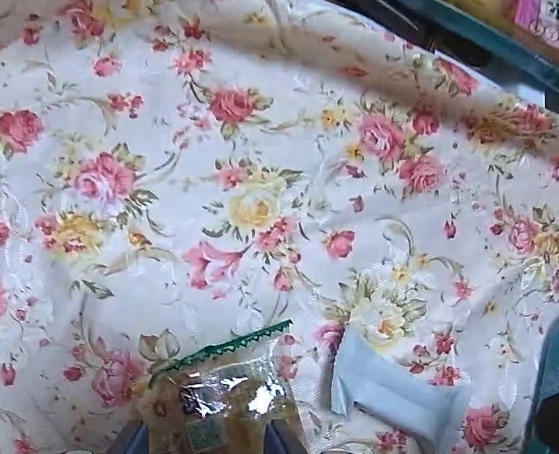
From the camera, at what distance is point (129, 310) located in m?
0.218

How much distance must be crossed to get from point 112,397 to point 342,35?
0.202 m

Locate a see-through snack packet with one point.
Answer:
(228, 415)

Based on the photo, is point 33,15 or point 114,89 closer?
point 33,15

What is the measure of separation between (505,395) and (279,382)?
132 millimetres

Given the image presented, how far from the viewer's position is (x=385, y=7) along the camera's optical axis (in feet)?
0.864

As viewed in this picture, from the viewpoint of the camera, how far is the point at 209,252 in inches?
9.20

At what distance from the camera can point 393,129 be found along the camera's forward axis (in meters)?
0.276

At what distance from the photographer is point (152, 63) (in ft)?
0.827

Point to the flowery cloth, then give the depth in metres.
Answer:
(136, 143), 0.239 metres

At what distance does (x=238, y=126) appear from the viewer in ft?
0.830

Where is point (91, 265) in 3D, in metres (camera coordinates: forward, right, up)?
(0.218, -0.084, -0.016)

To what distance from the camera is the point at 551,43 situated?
27.1 cm

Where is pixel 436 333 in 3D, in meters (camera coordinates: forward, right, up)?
(0.248, 0.082, -0.052)

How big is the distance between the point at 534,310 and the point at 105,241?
23.8 cm

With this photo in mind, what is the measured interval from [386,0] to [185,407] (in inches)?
9.25

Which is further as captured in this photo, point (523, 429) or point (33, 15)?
point (523, 429)

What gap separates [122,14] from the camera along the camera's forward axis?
9.27 inches
